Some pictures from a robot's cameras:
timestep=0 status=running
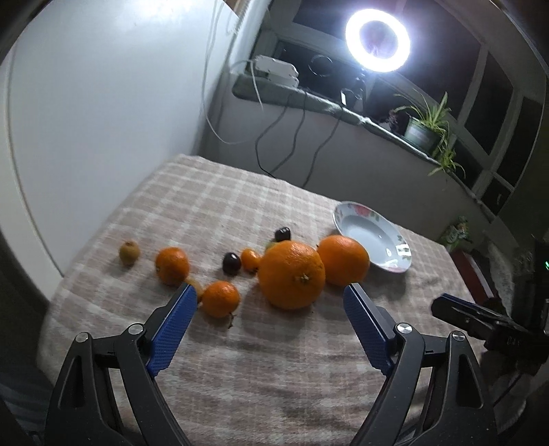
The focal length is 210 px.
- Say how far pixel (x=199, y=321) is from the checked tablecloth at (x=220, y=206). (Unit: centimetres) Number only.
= 19.2
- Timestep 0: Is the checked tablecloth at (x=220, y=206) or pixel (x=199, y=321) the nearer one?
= pixel (x=199, y=321)
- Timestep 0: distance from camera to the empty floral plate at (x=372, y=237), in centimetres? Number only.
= 38.9
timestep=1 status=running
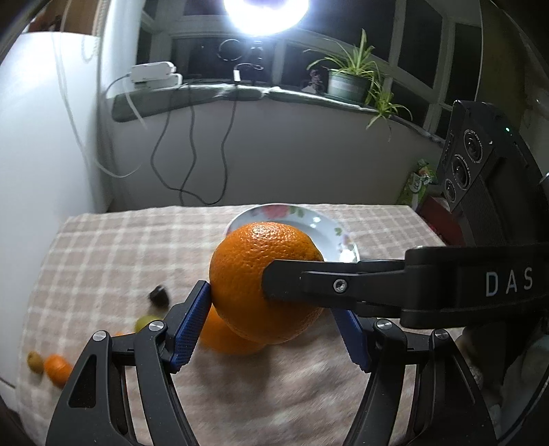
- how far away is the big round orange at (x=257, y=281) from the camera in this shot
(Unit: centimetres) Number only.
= 10.0
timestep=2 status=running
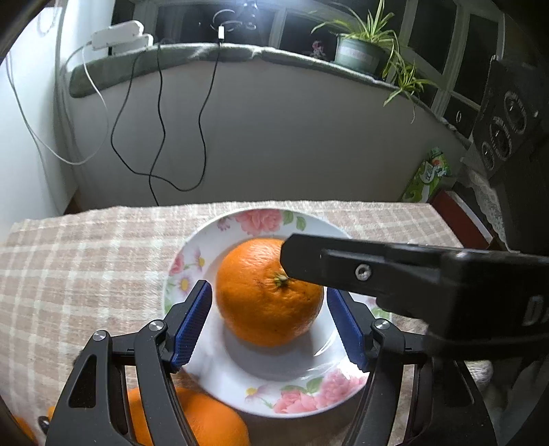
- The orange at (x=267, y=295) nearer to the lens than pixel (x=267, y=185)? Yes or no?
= Yes.
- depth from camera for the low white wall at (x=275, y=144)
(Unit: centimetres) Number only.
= 49.8
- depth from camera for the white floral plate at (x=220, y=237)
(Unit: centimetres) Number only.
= 17.9
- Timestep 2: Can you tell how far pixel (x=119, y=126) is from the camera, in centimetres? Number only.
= 32.9
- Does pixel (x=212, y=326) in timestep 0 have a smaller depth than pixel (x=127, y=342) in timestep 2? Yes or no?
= No.
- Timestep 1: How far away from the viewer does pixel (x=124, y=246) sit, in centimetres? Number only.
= 25.8
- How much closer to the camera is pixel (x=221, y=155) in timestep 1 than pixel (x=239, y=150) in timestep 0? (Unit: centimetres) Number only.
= 10.6
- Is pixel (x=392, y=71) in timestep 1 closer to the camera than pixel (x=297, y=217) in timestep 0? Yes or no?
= No.
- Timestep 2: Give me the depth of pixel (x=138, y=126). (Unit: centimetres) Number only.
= 34.7
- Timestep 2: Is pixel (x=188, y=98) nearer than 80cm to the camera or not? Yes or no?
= Yes.
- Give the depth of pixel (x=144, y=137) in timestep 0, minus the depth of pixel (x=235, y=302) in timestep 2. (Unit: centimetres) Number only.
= 17.4
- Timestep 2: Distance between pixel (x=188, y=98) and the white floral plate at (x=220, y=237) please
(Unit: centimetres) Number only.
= 34.3
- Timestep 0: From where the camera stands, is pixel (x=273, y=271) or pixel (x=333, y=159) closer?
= pixel (x=273, y=271)
